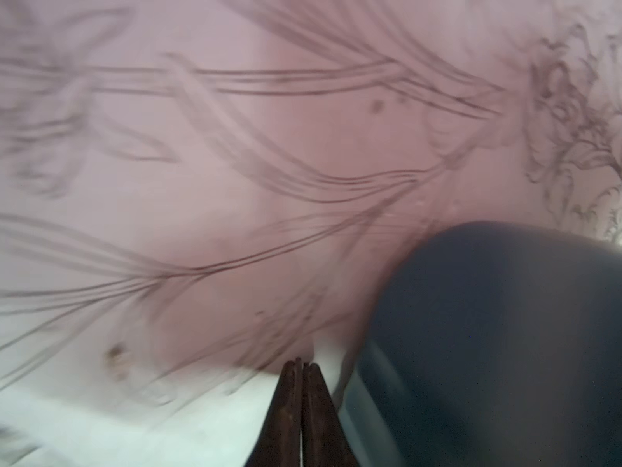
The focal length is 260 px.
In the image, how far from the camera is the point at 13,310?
60 millimetres

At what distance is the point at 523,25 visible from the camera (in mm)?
89

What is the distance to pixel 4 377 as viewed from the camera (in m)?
0.064

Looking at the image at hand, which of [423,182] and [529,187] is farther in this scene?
[529,187]

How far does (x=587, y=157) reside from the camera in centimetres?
12.9

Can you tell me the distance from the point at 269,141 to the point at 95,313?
0.062 metres

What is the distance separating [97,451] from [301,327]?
73 mm

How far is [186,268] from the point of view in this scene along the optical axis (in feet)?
0.237

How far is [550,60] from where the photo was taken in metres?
0.099

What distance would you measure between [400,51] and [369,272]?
0.067m

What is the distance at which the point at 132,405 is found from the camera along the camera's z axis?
80 millimetres

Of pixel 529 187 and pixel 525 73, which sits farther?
pixel 529 187

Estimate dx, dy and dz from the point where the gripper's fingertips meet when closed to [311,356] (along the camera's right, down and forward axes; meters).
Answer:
(0.003, -0.004, 0.006)

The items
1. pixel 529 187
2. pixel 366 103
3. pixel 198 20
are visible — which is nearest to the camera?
pixel 198 20

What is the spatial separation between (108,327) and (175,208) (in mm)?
36

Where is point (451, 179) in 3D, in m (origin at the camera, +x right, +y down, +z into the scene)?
(0.052, -0.019, 0.099)

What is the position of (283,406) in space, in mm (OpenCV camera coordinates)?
(-8, 43, 71)

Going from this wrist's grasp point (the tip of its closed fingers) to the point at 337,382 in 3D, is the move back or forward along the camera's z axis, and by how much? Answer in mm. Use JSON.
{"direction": "forward", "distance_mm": 17}

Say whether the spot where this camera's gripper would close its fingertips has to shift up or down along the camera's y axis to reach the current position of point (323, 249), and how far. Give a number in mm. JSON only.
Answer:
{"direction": "up", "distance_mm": 44}

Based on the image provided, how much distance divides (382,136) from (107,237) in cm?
8.0

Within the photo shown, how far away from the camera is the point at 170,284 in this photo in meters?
0.072

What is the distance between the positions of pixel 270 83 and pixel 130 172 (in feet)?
0.129

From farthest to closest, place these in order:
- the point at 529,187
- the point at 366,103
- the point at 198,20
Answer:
the point at 529,187
the point at 366,103
the point at 198,20

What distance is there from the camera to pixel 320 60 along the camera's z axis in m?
0.068

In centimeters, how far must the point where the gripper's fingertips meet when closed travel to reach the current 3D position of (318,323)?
1.9

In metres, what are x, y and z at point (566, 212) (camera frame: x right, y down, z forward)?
(0.131, -0.010, 0.138)
